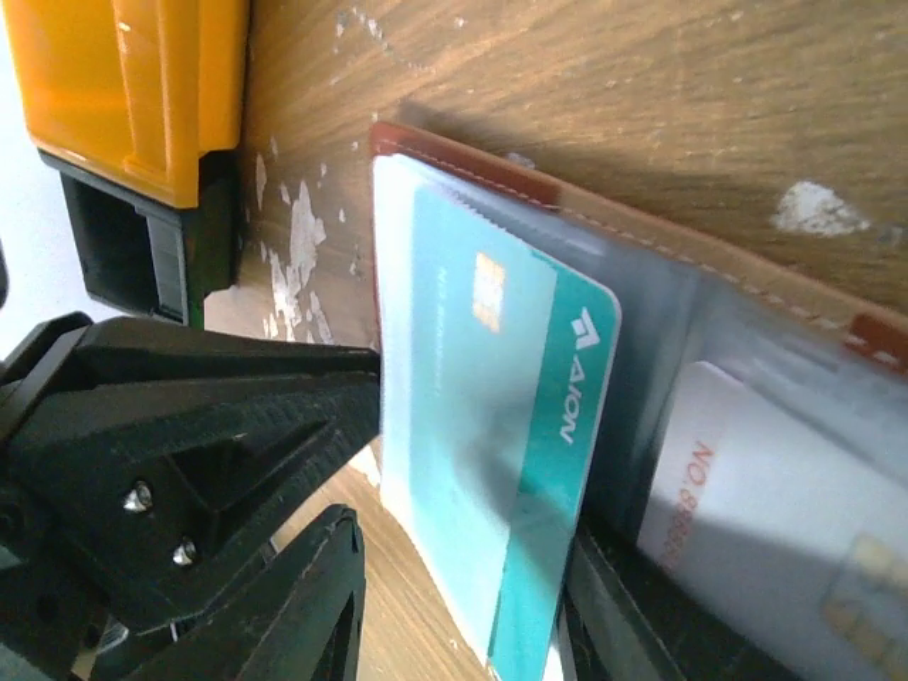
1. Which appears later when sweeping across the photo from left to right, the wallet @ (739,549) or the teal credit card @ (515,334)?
the wallet
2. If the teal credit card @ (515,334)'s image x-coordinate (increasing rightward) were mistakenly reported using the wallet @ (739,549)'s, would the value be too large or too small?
too large
